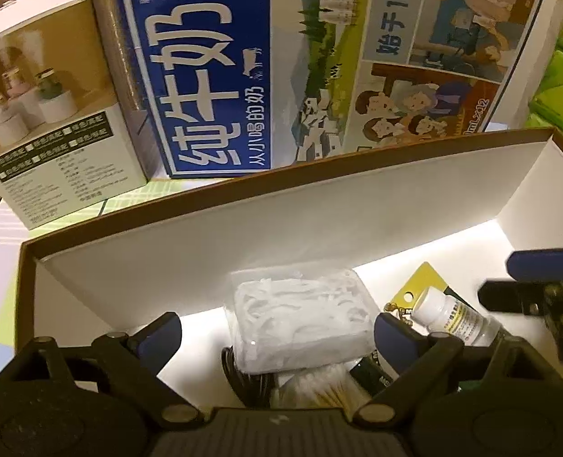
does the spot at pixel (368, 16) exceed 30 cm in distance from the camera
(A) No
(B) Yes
A
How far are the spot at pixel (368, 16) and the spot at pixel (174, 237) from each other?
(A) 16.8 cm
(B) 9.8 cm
A
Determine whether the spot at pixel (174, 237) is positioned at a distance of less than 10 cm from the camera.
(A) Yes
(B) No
B
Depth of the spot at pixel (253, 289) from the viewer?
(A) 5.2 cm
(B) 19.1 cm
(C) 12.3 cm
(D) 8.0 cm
B
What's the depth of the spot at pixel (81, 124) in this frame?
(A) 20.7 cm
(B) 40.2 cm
A
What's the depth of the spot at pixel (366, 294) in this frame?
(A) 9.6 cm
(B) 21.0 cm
B
